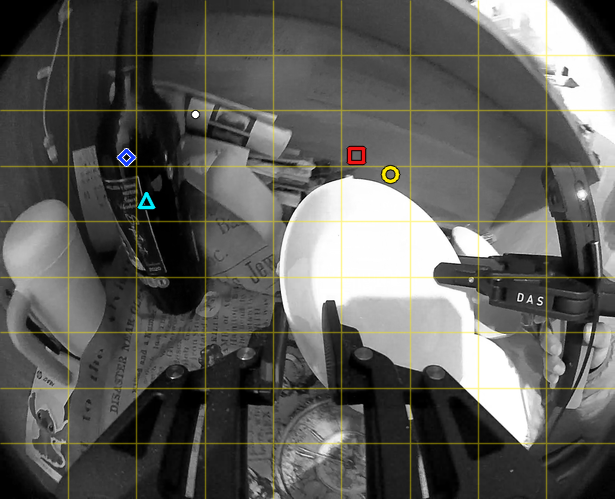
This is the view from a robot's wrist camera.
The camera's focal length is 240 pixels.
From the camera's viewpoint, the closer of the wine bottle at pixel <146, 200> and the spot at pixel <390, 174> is the wine bottle at pixel <146, 200>.
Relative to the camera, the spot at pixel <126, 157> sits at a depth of 11.7 centimetres.
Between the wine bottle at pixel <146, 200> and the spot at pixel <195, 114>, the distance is 11.0 centimetres.
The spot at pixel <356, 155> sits 36.8 centimetres from the camera.
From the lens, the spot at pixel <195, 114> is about 18.8 centimetres away.
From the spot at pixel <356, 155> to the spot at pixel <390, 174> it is 7.6 centimetres.
